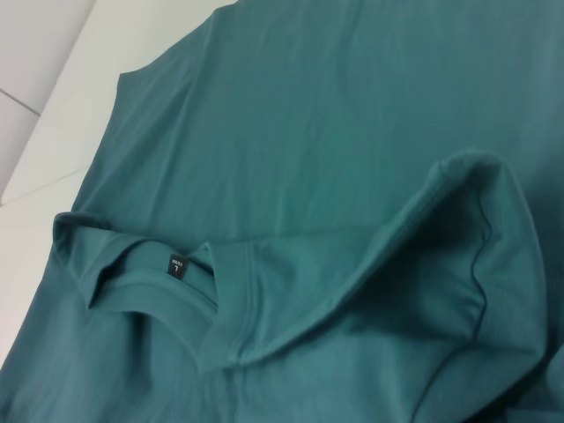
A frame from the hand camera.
i need the depth for the spot at (476, 93)
Spell it out.
twenty-nine centimetres
What's the depth to the spot at (278, 94)? Spell it out.
forty-two centimetres
Looking at this photo, would you say the spot at (239, 295) is nearer to the camera than the spot at (143, 14)? True or false?
true
How far from the camera would you say the spot at (407, 166) is? Spell it out.
twenty-nine centimetres
what depth is the spot at (353, 204) at
Spell it out.
thirty-one centimetres
